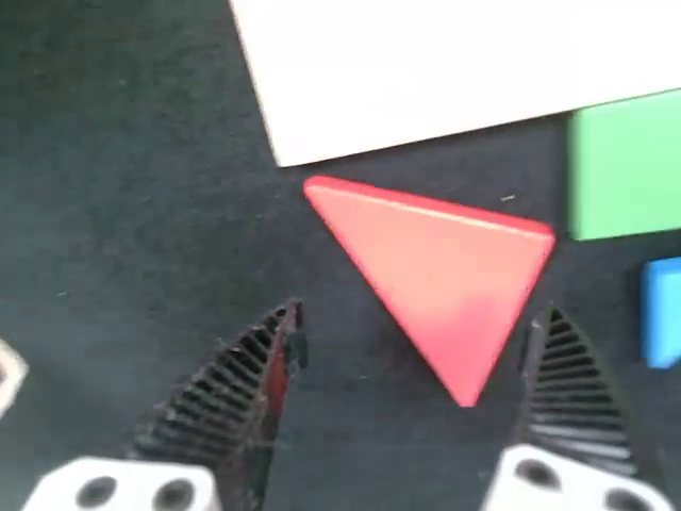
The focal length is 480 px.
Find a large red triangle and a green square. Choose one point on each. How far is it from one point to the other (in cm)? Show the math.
Large red triangle: pixel (447, 276), depth ≈ 14.8 cm
Green square: pixel (629, 161), depth ≈ 12.4 cm
Gap in the image plane ≈ 5.1 cm
Depth gap = 14.8 - 12.4 = 2.4 cm
Straight-line distance = √(gap in the image plane² + depth gap²) = √(5.1² + 2.4²) = 5.6 cm
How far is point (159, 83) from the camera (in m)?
0.135
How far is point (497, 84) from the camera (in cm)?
12.3
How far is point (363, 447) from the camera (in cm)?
20.1
